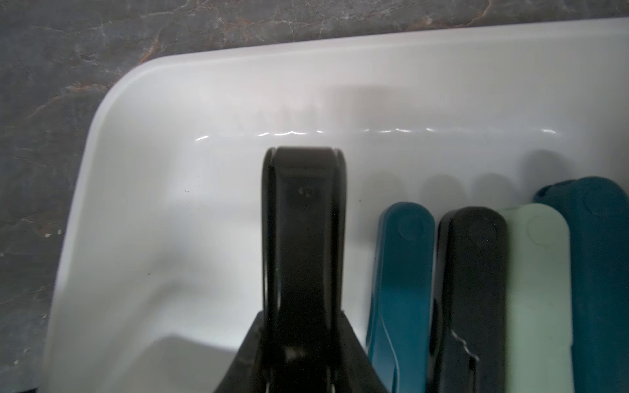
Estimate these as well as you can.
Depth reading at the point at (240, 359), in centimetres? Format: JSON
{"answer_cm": 6.8}
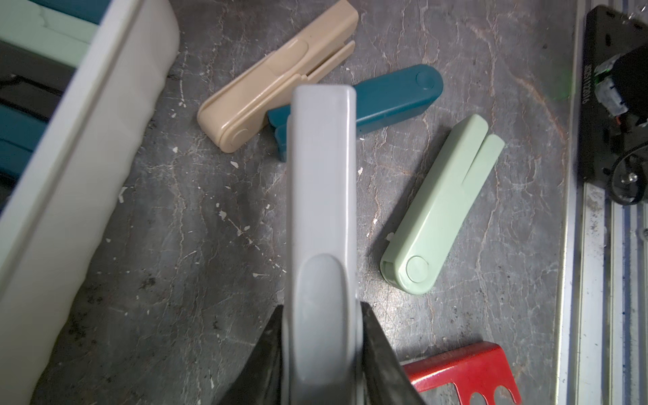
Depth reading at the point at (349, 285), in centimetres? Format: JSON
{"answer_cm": 6.9}
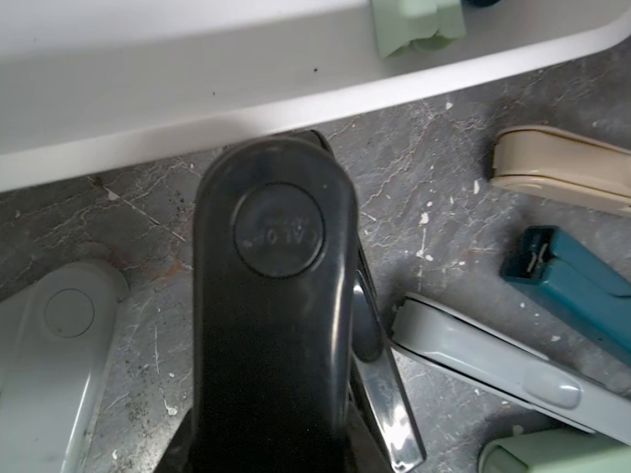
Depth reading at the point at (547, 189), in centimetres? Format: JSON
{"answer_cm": 20.4}
